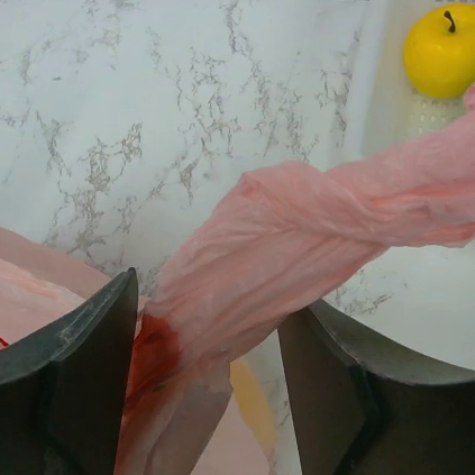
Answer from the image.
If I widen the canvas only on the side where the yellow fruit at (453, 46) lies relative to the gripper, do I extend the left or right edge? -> right
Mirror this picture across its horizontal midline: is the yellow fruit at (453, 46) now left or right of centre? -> right
